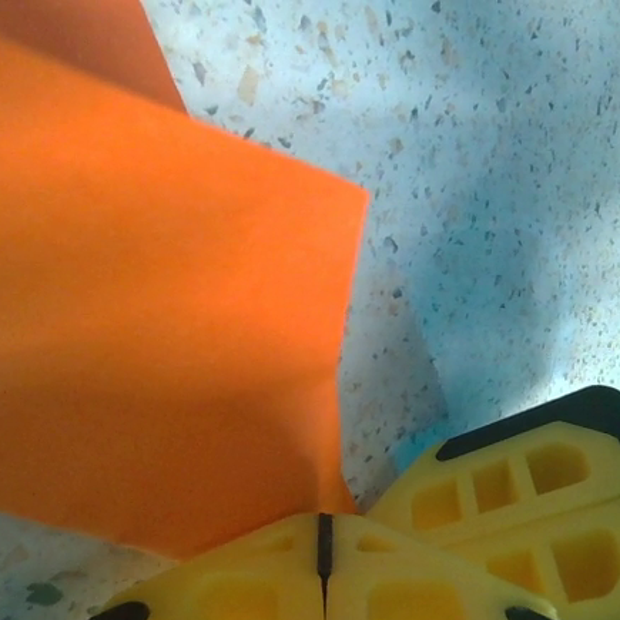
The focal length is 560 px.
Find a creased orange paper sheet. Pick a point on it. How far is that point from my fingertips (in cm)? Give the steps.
Where the fingertips would meet: at (325, 545), depth ≈ 9.3 cm
Creased orange paper sheet: at (107, 284), depth ≈ 6.5 cm
Forward = object depth - fingertip depth = 6.5 - 9.3 = -2.8 cm
Right of the fingertips ≈ -2.6 cm
Down from the fingertips ≈ -4.1 cm
Total distance = sqrt(forward^2 + right^2 + down^2) = sqrt((-2.8)^2 + (-2.6)^2 + (-4.1)^2) = 5.6 cm
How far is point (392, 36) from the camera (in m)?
0.105
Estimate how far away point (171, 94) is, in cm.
7.5
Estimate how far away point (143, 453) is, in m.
0.072
